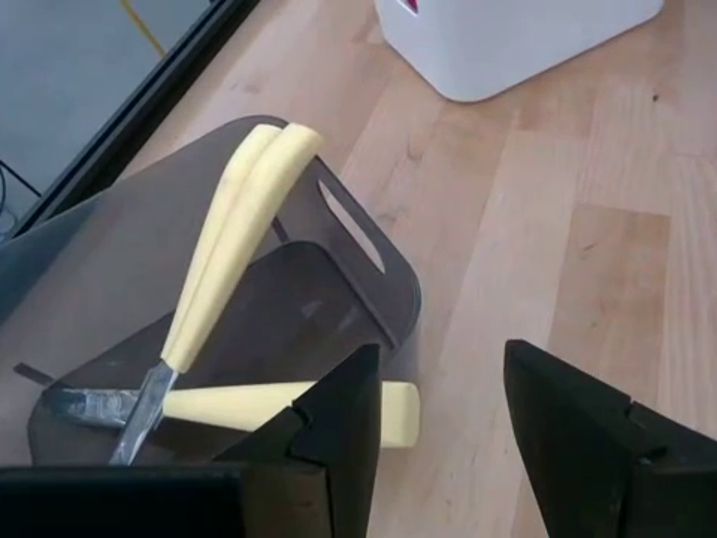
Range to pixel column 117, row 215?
8.7 in
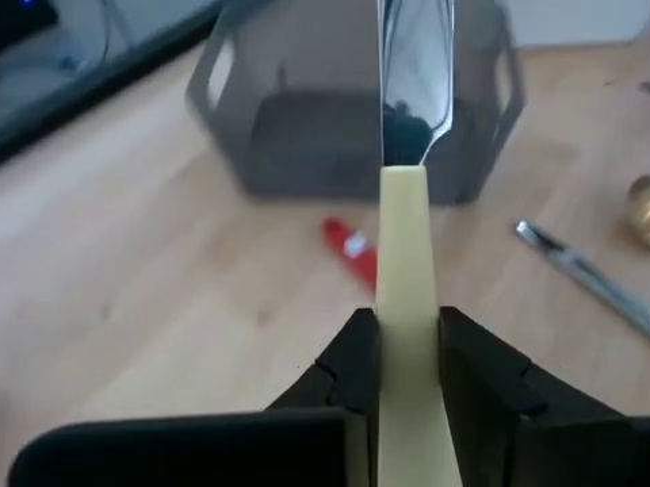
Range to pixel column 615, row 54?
14.9 in
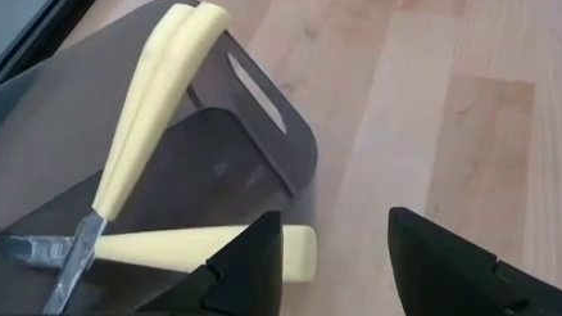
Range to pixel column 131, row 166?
7.5 in
